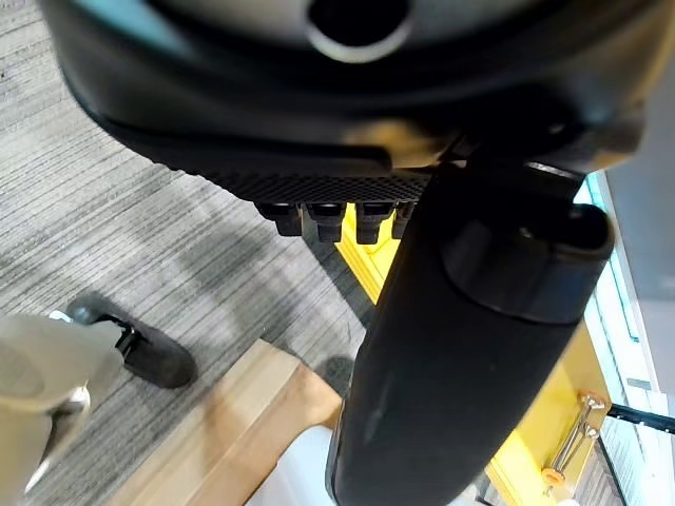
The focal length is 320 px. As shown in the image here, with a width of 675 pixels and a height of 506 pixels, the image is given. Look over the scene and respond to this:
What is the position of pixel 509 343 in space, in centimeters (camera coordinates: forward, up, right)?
(6.3, -1.5, 3.0)

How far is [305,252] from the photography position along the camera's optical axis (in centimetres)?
61.5

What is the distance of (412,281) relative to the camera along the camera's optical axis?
0.065m

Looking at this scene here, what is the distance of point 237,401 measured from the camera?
461mm

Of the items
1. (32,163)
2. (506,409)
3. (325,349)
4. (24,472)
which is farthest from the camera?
(325,349)

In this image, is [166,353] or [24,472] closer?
[24,472]

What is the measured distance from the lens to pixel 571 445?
719 mm

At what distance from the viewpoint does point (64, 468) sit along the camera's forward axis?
424 mm

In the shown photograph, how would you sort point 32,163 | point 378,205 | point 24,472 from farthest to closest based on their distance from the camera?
1. point 32,163
2. point 24,472
3. point 378,205

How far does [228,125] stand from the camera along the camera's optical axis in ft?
0.175

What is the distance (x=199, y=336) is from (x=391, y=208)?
49.1cm

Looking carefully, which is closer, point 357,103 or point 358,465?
point 357,103

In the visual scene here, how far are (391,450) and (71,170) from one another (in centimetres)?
58.9

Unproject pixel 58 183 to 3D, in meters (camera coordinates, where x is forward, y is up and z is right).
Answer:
(0.448, 0.115, -0.418)

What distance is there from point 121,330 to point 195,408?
0.170 meters

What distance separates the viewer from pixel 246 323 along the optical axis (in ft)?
1.839

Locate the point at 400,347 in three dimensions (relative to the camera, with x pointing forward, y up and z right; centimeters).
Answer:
(7.0, -1.8, 1.0)

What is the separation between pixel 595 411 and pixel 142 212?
3.318 feet

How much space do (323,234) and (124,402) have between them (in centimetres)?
48.2

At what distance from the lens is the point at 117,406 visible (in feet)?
1.514

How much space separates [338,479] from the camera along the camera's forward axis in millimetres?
96

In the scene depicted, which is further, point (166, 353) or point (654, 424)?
point (654, 424)
